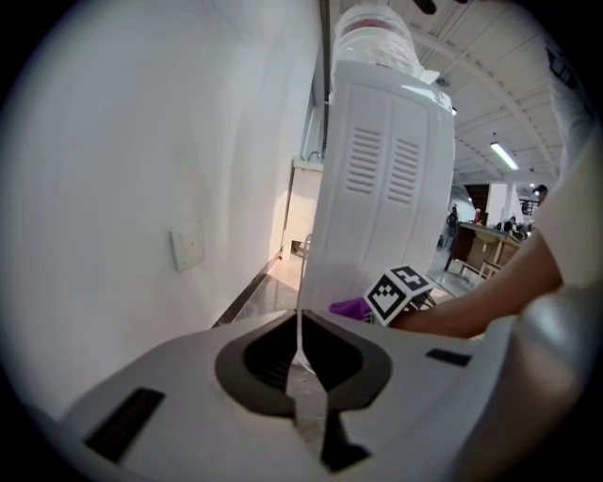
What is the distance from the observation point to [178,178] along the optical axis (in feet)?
0.658

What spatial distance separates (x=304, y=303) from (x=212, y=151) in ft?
1.350

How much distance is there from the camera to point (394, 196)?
0.733 feet

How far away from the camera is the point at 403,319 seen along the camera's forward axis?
16.5 centimetres

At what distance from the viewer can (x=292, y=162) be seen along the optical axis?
0.945 meters

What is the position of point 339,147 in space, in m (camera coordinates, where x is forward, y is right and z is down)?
(0.214, 0.067, -0.162)

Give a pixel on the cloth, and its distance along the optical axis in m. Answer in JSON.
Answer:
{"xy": [348, 307], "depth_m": 0.270}

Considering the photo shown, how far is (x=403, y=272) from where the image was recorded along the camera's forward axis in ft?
0.614

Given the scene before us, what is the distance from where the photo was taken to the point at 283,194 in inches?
35.26

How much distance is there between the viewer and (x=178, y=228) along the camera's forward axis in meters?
0.227

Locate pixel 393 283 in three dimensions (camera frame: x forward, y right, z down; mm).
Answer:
(177, 132, 61)

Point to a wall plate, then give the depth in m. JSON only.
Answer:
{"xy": [187, 248], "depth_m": 0.257}

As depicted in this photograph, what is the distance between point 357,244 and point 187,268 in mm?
364

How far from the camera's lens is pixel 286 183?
0.922 m

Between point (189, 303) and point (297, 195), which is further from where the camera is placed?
point (297, 195)

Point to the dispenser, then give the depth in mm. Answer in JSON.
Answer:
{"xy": [381, 188], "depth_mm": 224}

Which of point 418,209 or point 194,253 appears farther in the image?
point 194,253

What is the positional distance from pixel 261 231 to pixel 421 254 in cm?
61.9

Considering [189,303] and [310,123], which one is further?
[310,123]

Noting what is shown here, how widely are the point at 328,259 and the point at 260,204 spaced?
44.6cm
